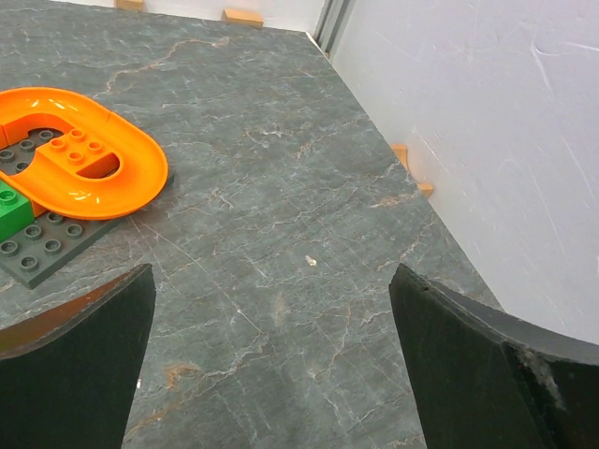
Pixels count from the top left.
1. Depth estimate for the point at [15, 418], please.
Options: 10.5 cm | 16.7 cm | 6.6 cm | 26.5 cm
6.6 cm
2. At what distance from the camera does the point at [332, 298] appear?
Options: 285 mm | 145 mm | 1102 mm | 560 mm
285 mm
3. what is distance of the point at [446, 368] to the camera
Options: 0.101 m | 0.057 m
0.101 m
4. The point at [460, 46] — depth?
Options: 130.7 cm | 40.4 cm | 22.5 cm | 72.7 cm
40.4 cm
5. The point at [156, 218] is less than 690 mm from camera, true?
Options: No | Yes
Yes
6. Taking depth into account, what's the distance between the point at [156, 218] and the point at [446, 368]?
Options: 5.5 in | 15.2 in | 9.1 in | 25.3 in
9.1 in
